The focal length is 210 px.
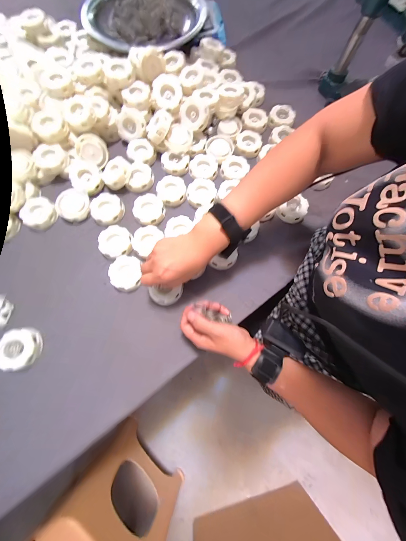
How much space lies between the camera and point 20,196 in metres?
0.42

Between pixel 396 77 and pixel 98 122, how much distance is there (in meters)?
0.49

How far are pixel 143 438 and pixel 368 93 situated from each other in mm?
1138

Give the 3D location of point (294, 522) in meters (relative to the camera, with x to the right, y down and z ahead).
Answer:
(0.301, 0.830, 0.687)

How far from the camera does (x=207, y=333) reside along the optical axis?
12.28 inches

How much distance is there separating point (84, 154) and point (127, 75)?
7.89 inches

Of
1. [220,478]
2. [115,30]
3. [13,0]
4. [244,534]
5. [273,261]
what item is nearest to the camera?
[273,261]

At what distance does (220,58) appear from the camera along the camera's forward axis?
1.781 feet

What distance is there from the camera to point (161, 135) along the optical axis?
0.43 metres

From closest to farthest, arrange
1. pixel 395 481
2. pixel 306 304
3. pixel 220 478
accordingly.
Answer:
pixel 395 481, pixel 306 304, pixel 220 478

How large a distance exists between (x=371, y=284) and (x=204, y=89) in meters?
0.52

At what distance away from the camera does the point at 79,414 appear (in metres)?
0.40

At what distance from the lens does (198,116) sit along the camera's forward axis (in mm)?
458

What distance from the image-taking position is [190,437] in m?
0.90

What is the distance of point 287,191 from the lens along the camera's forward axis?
0.949 ft

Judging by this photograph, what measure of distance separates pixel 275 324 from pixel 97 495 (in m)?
0.68

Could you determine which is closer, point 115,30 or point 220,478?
point 115,30

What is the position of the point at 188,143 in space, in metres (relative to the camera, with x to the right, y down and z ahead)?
(-0.031, -0.277, 0.455)

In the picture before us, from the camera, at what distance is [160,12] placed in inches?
22.46

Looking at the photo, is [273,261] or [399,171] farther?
[273,261]

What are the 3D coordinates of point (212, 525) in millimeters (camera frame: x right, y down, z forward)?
(33, 860, 704)

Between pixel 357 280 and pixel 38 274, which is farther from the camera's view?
pixel 38 274

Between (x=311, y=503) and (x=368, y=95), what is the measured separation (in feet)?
3.92
